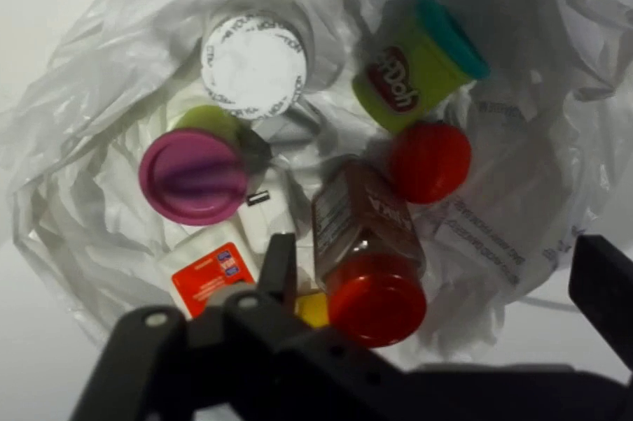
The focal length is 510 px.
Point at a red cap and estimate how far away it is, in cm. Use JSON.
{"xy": [377, 307], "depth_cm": 22.2}
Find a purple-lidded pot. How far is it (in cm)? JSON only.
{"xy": [193, 177], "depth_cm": 24.8}
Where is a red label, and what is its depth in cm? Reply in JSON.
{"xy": [215, 273], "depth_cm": 29.0}
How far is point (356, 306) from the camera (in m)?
0.220
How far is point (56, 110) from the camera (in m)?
0.226
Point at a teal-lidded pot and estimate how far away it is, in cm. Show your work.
Location: (416, 63)
Endpoints: (356, 98), (459, 27)
Size in pixels = √((459 - 356)² + (98 - 27)²) = 125 px
Actual size ≈ 5.8 cm
Distance = focal length · actual size / size in pixels = 510 · 5.8 / 125 = 23.7 cm
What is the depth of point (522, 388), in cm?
9.1
